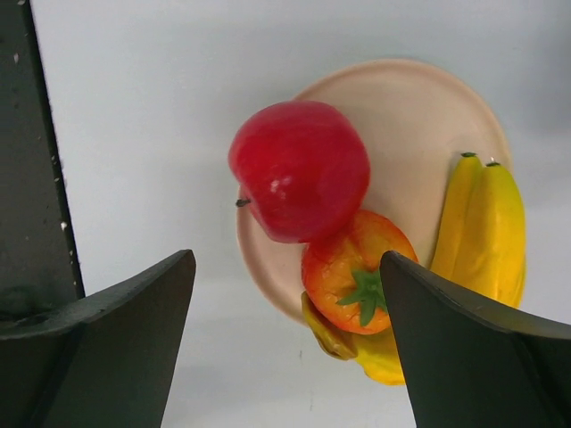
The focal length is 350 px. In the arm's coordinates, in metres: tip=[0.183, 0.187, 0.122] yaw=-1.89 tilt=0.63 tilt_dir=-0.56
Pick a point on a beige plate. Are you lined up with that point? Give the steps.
Beige plate: at (402, 116)
Going straight down, the gripper lands at: (272, 225)
Error right in the image ≈ 0.102 m
Error up in the image ≈ 0.054 m
Image right, in the arm's axes = (cos(yaw), sin(yaw)) = (cos(-1.89), sin(-1.89)) = (-0.314, -0.949)
Image up, in the arm's axes = (-sin(yaw), cos(yaw)) = (0.949, -0.314)
Move = error right × image right + error up × image up = 0.102 × (-0.314, -0.949) + 0.054 × (0.949, -0.314) = (0.019, -0.114) m
Goal = tip + move = (0.183, 0.187) + (0.019, -0.114) = (0.202, 0.073) m
Length of the move = √(0.019² + (-0.114)²) = 0.116 m
Lined up (within 0.02 m)? 0.116 ≥ 0.02, so no
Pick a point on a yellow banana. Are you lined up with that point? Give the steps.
Yellow banana: at (482, 223)
Going straight down, the gripper lands at: (272, 225)
Error right in the image ≈ 0.132 m
Error up in the image ≈ -0.009 m
Image right, in the arm's axes = (cos(yaw), sin(yaw)) = (cos(-1.89), sin(-1.89)) = (-0.314, -0.949)
Image up, in the arm's axes = (-sin(yaw), cos(yaw)) = (0.949, -0.314)
Move = error right × image right + error up × image up = 0.132 × (-0.314, -0.949) + (-0.009) × (0.949, -0.314) = (-0.050, -0.122) m
Goal = tip + move = (0.183, 0.187) + (-0.050, -0.122) = (0.133, 0.065) m
Length of the move = √((-0.050)² + (-0.122)²) = 0.132 m
Lined up (within 0.02 m)? 0.132 ≥ 0.02, so no
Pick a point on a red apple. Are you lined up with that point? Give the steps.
Red apple: at (300, 169)
Going straight down, the gripper lands at: (272, 225)
Error right in the image ≈ 0.013 m
Error up in the image ≈ 0.030 m
Image right, in the arm's axes = (cos(yaw), sin(yaw)) = (cos(-1.89), sin(-1.89)) = (-0.314, -0.949)
Image up, in the arm's axes = (-sin(yaw), cos(yaw)) = (0.949, -0.314)
Move = error right × image right + error up × image up = 0.013 × (-0.314, -0.949) + 0.030 × (0.949, -0.314) = (0.024, -0.022) m
Goal = tip + move = (0.183, 0.187) + (0.024, -0.022) = (0.207, 0.165) m
Length of the move = √(0.024² + (-0.022)²) = 0.033 m
Lined up (within 0.02 m)? 0.033 ≥ 0.02, so no
